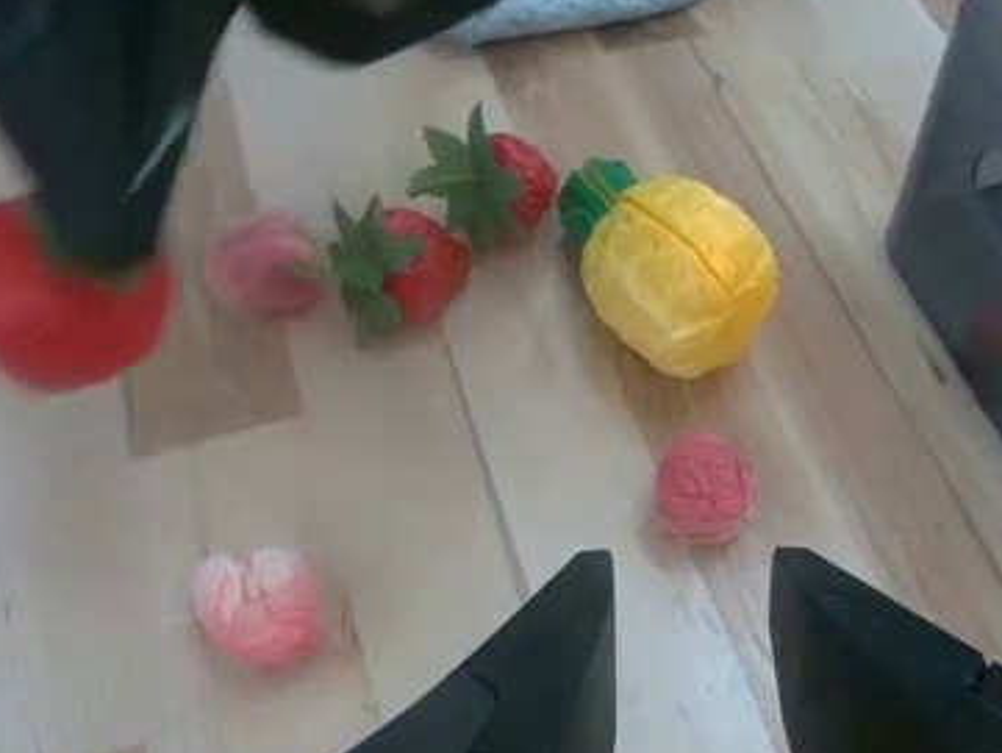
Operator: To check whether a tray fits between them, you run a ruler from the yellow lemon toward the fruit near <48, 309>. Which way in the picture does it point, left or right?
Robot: left
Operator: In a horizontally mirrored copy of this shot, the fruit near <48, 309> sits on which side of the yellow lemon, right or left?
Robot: right
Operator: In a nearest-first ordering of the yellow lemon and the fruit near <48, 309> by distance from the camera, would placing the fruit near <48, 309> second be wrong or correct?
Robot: wrong
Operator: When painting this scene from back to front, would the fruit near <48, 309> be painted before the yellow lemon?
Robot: no
